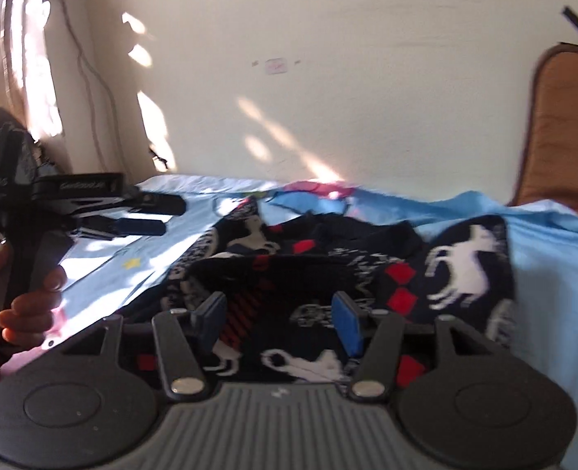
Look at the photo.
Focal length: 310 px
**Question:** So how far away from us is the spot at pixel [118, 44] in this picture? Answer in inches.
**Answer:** 22 inches.

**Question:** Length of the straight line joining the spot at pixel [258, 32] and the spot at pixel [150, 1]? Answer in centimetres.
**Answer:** Looks like 32 centimetres.

